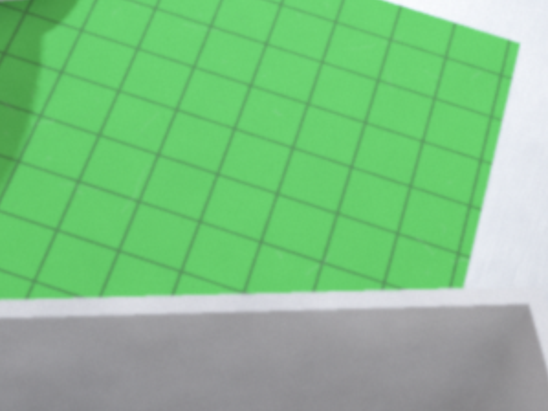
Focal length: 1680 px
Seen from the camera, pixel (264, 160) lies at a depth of 28 inches.
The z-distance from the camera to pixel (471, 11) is 31 inches.
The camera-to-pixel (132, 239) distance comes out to 27 inches.
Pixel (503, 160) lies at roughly 29 inches from the camera.
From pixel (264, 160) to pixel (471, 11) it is 6 inches.
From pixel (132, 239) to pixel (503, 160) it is 7 inches.
